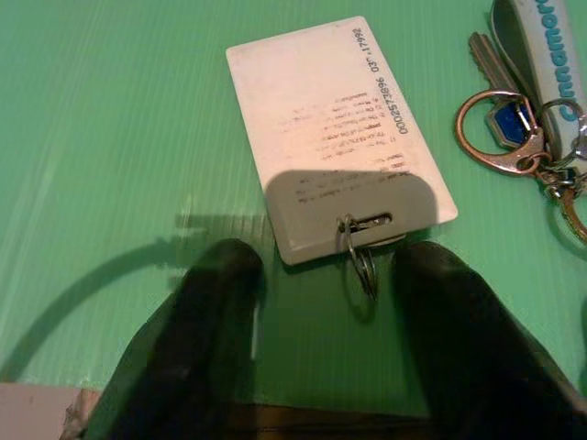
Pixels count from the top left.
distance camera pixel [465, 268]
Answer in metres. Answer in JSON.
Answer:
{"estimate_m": 0.087}
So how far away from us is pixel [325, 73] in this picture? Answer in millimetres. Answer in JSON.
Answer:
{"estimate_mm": 116}
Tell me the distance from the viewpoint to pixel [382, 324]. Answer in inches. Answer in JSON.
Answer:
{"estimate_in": 3.9}
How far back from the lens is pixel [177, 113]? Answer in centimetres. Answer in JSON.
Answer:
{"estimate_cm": 12.8}
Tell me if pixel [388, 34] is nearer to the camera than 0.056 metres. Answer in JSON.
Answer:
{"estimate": false}
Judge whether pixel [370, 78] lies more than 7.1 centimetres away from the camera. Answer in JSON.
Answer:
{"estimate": true}
